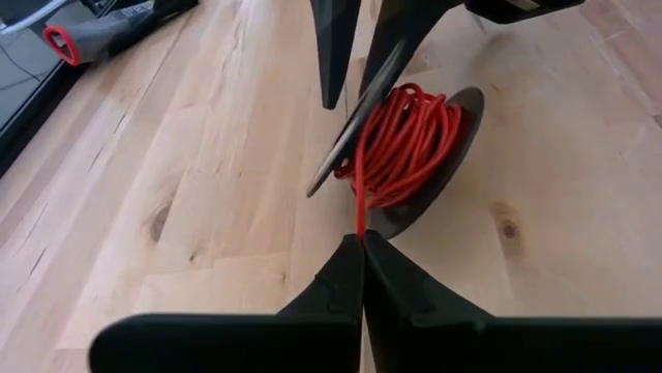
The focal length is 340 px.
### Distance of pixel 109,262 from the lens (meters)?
0.197 m

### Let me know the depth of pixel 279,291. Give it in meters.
0.150 m

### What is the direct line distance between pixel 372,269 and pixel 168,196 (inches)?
7.0 in

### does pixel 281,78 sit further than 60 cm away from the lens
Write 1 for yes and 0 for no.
0

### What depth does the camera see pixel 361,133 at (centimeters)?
11.9 cm

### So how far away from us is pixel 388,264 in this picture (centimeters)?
8.0 cm

